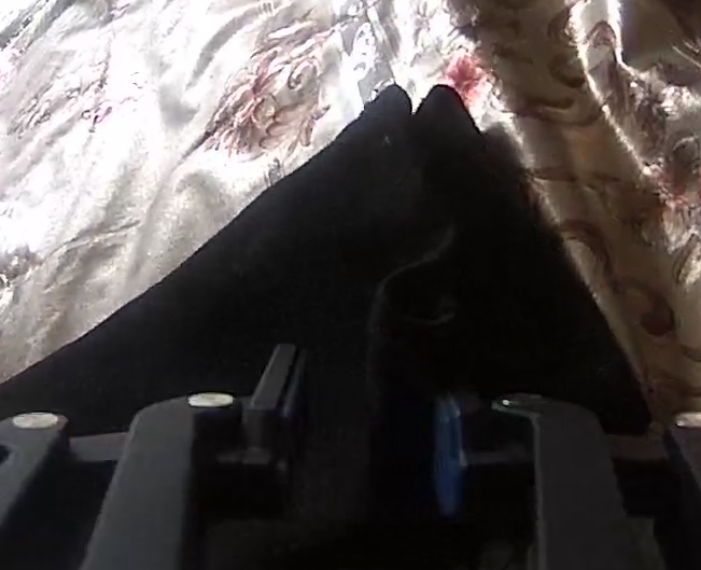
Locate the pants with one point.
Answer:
[414, 227]

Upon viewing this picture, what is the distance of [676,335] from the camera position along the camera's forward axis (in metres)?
0.15

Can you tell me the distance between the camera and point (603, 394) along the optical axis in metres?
0.15

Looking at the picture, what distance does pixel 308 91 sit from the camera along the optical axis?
0.29 metres

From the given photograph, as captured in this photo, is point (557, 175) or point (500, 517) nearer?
point (500, 517)

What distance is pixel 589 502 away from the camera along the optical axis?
0.07 metres

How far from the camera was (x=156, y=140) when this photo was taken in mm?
388

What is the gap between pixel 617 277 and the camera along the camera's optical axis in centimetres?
16.5

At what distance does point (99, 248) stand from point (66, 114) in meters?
0.19

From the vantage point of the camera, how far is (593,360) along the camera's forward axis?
0.15m

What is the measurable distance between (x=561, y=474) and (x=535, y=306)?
78 millimetres

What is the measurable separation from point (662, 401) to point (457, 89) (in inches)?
4.80

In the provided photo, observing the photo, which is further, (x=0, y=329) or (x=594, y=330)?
(x=0, y=329)

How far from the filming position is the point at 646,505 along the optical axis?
0.08 metres

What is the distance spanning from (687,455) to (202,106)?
323 millimetres

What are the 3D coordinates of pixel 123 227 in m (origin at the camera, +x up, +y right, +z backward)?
(0.024, -0.101, -0.348)

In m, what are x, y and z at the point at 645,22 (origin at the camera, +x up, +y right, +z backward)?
(0.068, 0.079, -0.196)

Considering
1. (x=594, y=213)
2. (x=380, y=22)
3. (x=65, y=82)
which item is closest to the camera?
(x=594, y=213)
